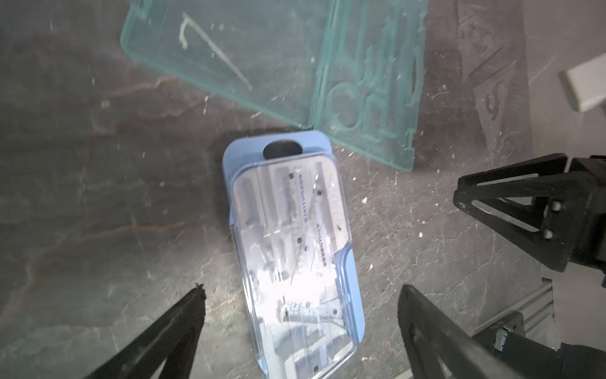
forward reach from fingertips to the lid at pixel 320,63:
18.9 centimeters
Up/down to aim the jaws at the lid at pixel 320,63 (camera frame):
up
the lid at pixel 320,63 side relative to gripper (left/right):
right
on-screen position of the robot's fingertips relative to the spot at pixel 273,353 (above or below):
above
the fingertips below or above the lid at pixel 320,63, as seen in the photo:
below
